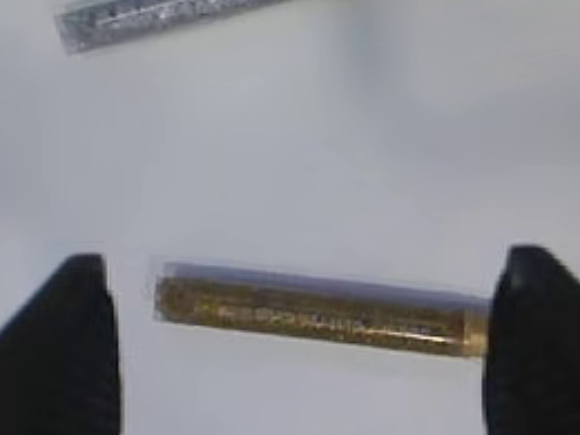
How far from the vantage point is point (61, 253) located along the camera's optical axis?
376 millimetres

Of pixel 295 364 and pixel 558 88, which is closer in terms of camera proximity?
pixel 558 88

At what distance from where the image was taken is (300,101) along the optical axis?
35.1 cm

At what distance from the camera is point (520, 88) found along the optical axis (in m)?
0.336

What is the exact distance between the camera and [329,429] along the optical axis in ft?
1.199

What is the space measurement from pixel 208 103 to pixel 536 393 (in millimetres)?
264

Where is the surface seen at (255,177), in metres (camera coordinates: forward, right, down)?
(0.358, -0.011, -0.013)

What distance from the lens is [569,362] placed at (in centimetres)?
9.4

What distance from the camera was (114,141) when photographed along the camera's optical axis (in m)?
0.366

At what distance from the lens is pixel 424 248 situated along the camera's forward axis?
35.0cm

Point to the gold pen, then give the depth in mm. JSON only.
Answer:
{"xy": [320, 311], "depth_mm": 350}

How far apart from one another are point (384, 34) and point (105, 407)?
0.244 metres

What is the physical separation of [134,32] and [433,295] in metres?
0.127

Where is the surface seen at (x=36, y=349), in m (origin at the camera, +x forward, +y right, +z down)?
(0.097, -0.022, 0.011)

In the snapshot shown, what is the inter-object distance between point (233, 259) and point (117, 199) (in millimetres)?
44

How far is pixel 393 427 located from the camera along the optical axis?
361mm
